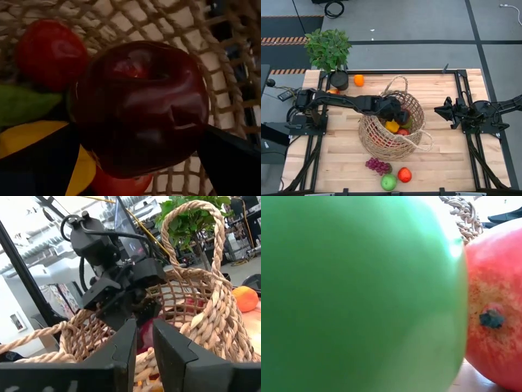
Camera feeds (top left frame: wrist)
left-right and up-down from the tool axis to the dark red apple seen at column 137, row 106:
left 4 mm and up 27 mm
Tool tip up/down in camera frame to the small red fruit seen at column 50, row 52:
up
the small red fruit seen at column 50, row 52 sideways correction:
left 72 mm
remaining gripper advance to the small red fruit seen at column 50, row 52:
57 mm
